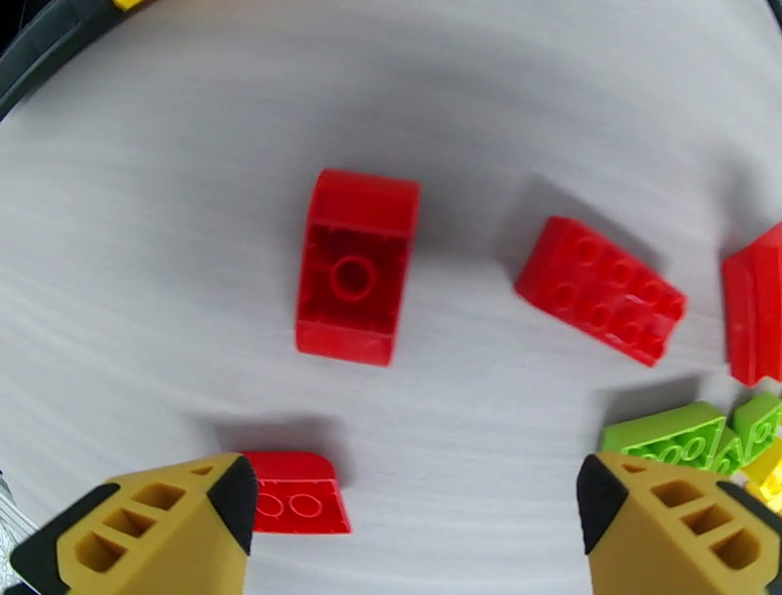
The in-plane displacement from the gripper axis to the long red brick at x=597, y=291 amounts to 2 inches to the right and 1 inch up.
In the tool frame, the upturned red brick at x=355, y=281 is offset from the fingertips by 1 inch to the left, 1 inch up and 2 inches forward.
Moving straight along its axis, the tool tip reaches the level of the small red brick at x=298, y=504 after 1 inch.
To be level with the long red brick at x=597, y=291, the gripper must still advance 2 inches.
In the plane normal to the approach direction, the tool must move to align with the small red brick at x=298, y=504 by 2 inches to the left and 2 inches down.
